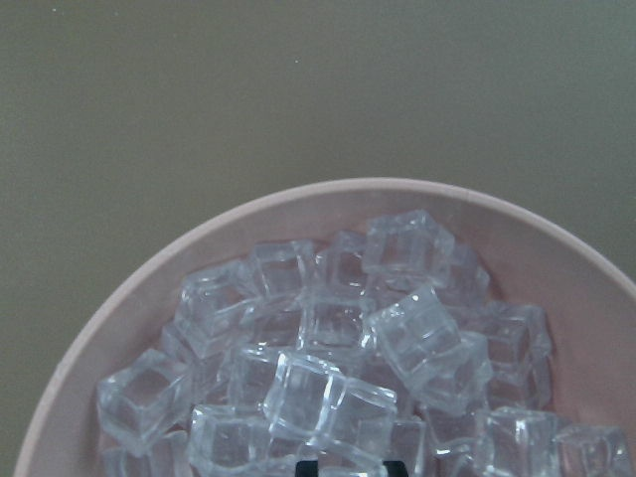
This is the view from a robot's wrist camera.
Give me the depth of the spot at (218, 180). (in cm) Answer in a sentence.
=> The camera sees the spot at (218, 180) at a depth of 23.4 centimetres.
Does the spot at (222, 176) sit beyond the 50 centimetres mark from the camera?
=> No.
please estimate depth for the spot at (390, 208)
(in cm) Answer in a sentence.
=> The spot at (390, 208) lies at roughly 14.7 centimetres from the camera.
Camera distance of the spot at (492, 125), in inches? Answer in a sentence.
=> Along the camera's viewing axis, the spot at (492, 125) is 9.4 inches out.
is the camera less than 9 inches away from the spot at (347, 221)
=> Yes.
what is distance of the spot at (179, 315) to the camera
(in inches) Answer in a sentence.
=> From the lens, the spot at (179, 315) is about 5.9 inches away.
